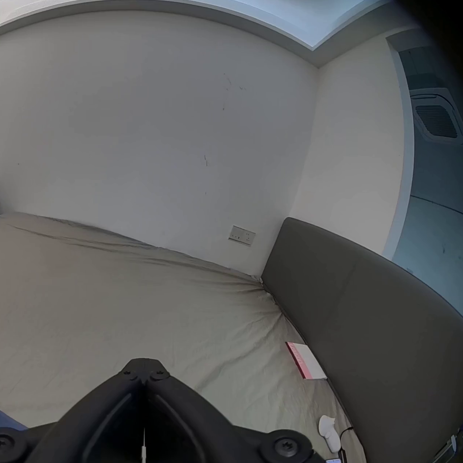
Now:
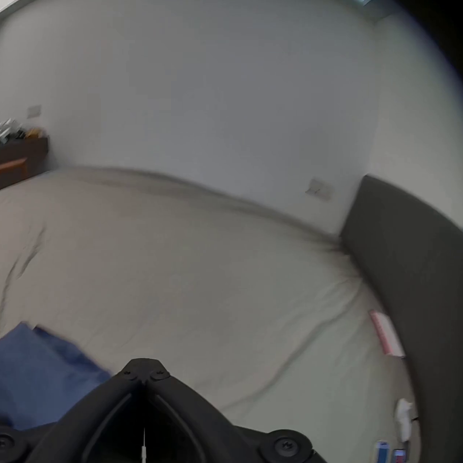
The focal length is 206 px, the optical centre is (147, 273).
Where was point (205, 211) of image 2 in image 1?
[128, 265]
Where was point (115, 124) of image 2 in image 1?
[55, 175]
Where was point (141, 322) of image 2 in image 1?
[59, 369]
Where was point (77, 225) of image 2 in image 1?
[11, 280]
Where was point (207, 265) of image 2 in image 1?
[120, 317]
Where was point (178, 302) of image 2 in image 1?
[90, 352]
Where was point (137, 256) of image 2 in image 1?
[60, 311]
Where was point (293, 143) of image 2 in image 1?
[216, 196]
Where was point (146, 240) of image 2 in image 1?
[69, 295]
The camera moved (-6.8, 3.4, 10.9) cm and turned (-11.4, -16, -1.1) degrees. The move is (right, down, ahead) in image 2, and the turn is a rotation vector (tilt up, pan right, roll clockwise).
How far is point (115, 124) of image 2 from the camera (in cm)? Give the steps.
Same point in image 1: (55, 175)
Lens distortion: too large to triangulate
Estimated depth ≈ 114.6 cm
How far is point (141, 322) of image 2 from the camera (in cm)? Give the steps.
Same point in image 1: (59, 369)
Lens distortion: too large to triangulate
Estimated depth ≈ 39.2 cm
